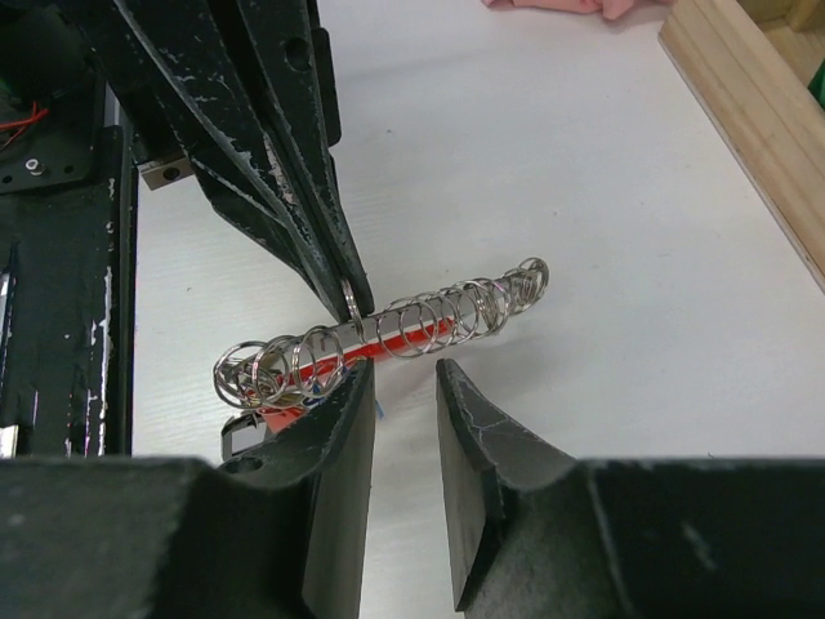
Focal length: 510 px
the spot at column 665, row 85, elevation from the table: 0.0 cm
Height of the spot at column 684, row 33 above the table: 2.2 cm
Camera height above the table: 27.3 cm
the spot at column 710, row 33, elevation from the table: 3.6 cm
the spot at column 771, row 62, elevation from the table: 5.1 cm
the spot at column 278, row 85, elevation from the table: 16.9 cm
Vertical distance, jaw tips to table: 12.9 cm
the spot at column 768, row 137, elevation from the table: 2.7 cm
